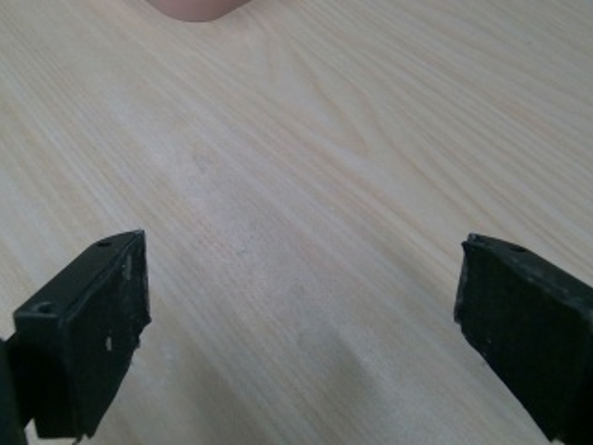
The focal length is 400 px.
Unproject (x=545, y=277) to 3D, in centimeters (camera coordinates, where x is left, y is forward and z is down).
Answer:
(-4.6, 7.9, 1.0)

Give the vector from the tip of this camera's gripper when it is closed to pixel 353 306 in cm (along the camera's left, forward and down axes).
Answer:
(-2.0, 2.5, 2.2)

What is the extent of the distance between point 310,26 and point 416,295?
0.14m

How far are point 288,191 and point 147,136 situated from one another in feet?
0.20

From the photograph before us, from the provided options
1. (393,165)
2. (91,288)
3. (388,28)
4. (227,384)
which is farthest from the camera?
(388,28)

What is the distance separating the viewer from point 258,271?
0.14 meters

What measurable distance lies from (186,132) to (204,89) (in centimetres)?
2.5

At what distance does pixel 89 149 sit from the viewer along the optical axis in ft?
0.48

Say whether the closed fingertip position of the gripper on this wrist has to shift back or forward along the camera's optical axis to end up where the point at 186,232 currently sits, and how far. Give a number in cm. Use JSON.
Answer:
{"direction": "forward", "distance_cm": 2.5}

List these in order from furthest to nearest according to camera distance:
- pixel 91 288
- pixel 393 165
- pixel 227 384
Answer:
pixel 393 165
pixel 227 384
pixel 91 288

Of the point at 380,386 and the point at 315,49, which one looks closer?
the point at 380,386

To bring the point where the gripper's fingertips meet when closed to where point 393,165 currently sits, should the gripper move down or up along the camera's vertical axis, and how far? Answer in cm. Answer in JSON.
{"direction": "up", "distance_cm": 3.0}

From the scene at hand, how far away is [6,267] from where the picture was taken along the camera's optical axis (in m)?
0.12

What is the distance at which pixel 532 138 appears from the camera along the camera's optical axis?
7.83 inches

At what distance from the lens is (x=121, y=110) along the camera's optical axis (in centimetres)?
15.7

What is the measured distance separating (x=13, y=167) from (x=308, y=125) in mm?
115

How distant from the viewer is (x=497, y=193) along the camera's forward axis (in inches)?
6.97

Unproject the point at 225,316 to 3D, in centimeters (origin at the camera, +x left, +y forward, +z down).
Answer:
(2.3, 12.7, 3.0)

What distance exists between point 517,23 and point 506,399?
217mm

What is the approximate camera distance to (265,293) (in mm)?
134

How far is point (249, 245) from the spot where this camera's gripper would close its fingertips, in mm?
32

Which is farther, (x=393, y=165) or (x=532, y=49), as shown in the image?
(x=532, y=49)

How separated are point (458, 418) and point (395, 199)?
7.9 cm

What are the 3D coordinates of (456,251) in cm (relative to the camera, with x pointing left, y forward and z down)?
(-6.0, 15.9, 1.1)

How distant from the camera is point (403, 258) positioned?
15.2cm

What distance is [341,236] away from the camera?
150 millimetres
